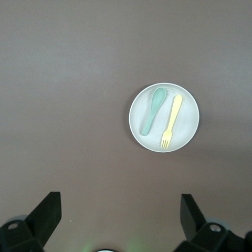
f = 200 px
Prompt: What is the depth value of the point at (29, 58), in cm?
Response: Approximately 58.3 cm

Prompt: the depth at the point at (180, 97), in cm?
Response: Approximately 57.2 cm

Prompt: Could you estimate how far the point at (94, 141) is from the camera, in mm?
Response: Approximately 618 mm

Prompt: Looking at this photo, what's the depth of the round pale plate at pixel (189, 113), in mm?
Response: Approximately 586 mm

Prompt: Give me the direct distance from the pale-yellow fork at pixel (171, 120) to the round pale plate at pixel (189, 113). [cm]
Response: Approximately 5.7 cm

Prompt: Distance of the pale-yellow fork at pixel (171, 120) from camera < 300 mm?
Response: No

